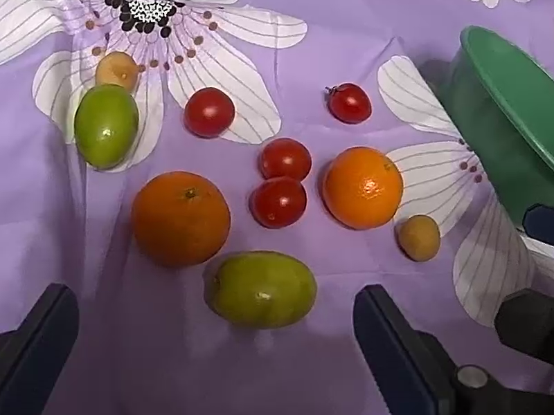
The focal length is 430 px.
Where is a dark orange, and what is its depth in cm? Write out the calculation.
Position in the image: (180, 218)
Endpoints: (131, 219), (230, 219)
Size in pixels = 230 - 131 = 99 px
Physical size ≈ 4.2 cm
Depth = focal length · physical size / size in pixels = 430 · 4.2 / 99 = 18.2 cm
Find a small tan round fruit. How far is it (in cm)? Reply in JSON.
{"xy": [118, 71], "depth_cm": 23.1}
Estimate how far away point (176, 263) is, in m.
0.18
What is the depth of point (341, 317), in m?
0.20
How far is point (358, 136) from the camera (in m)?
0.29
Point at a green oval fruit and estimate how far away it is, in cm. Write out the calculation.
Position in the image: (261, 289)
Endpoints: (261, 250), (261, 329)
Size in pixels = 329 - 250 = 79 px
Physical size ≈ 3.3 cm
Depth = focal length · physical size / size in pixels = 430 · 3.3 / 79 = 18.0 cm
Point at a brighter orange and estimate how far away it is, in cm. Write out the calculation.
Position in the image: (363, 187)
Endpoints: (333, 218), (391, 160)
Size in pixels = √((391 - 333)² + (218 - 160)²) = 82 px
Physical size ≈ 4.5 cm
Depth = focal length · physical size / size in pixels = 430 · 4.5 / 82 = 23.6 cm
